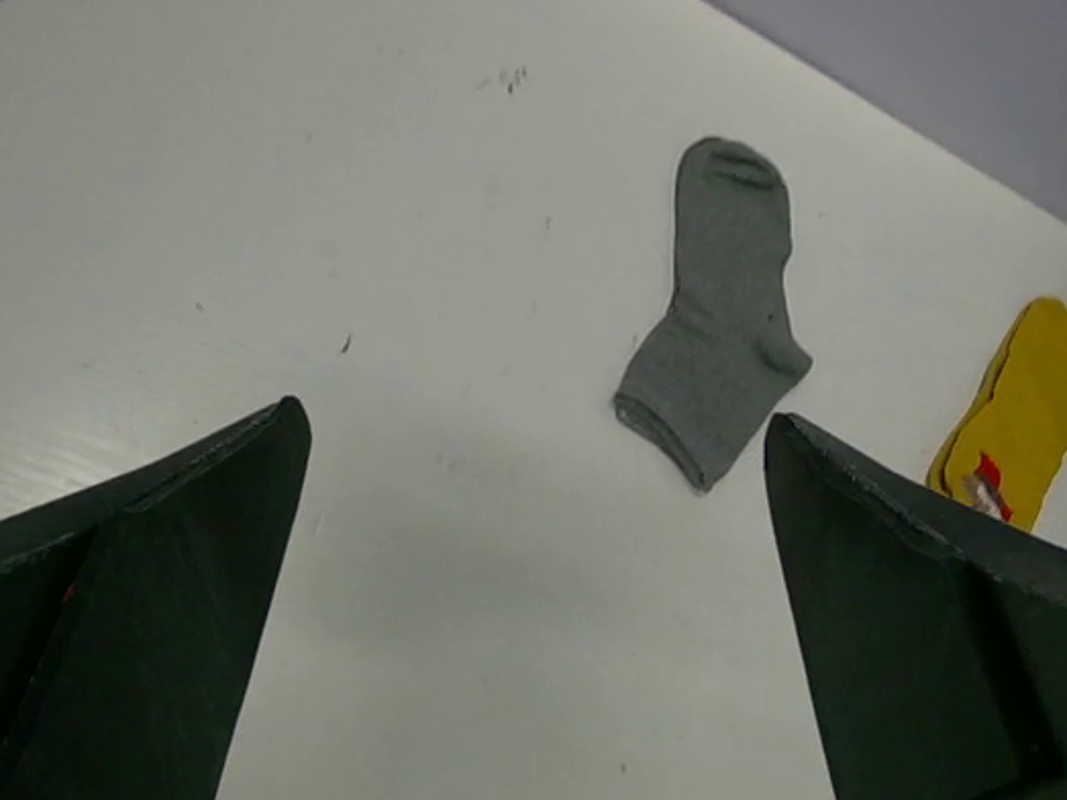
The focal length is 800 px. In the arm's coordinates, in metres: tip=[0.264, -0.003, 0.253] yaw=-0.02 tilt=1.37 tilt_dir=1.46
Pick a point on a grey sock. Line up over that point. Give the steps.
Grey sock: pixel (721, 358)
Where the gripper would land: (315, 600)
Error right in the image ≈ 0.213 m
Error up in the image ≈ 0.154 m
Image right, in the arm's axes = (cos(yaw), sin(yaw)) = (cos(-0.02), sin(-0.02)) = (1.000, -0.020)
Image up, in the arm's axes = (-sin(yaw), cos(yaw)) = (0.020, 1.000)
Move = error right × image right + error up × image up = 0.213 × (1.000, -0.020) + 0.154 × (0.020, 1.000) = (0.216, 0.150) m
Target = tip + move = (0.264, -0.003) + (0.216, 0.150) = (0.480, 0.147) m
Length of the move = √(0.216² + 0.150²) = 0.263 m
Already lined up (within 0.02 m)? 0.263 ≥ 0.02, so no
